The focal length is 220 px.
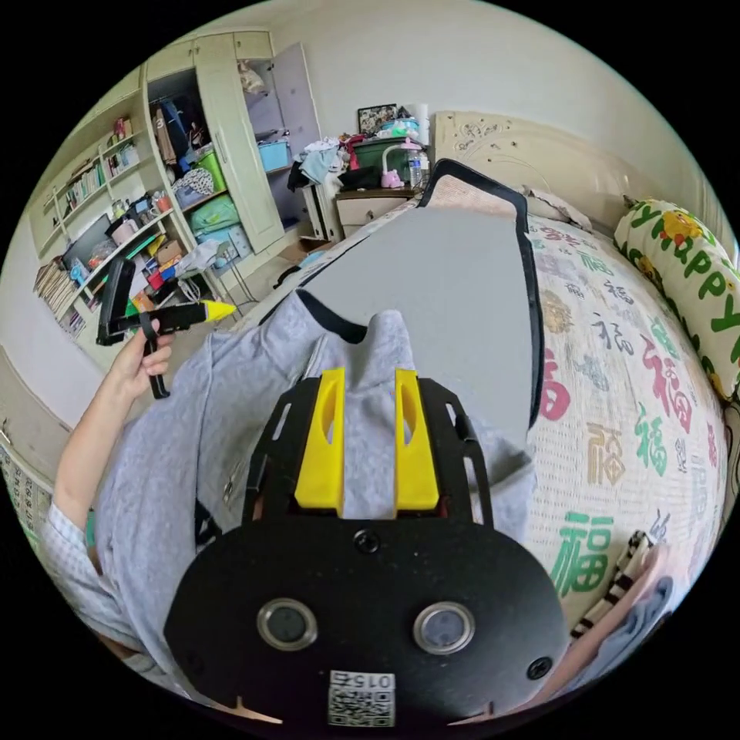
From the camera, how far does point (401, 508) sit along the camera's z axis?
58mm

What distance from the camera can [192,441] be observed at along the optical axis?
0.776ft

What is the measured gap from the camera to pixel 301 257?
4.702ft

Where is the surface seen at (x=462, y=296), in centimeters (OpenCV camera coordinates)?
(16.3, -14.0, 34.9)

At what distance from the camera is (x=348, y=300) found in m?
0.377

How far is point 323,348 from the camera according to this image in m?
0.280

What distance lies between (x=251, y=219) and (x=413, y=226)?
1.708 m

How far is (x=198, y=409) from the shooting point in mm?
268

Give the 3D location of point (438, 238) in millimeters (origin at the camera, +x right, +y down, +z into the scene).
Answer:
(194, -388, 527)

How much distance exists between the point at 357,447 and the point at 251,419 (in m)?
0.140

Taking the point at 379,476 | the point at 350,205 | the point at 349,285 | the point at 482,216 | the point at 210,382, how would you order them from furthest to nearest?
the point at 350,205 → the point at 482,216 → the point at 349,285 → the point at 210,382 → the point at 379,476

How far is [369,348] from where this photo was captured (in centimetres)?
24.4

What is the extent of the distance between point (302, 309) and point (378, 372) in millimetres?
151

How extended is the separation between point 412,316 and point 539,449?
25.4 cm

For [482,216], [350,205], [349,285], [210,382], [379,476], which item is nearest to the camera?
[379,476]

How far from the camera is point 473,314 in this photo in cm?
31.7

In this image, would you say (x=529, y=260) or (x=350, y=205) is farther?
(x=350, y=205)

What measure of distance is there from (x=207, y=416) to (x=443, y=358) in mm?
340

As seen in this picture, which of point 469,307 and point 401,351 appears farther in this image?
point 469,307

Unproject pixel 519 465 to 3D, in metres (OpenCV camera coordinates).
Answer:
(0.142, 0.086, 0.168)

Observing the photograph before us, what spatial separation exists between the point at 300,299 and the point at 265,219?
80.19 inches

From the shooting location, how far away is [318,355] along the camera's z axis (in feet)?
0.897
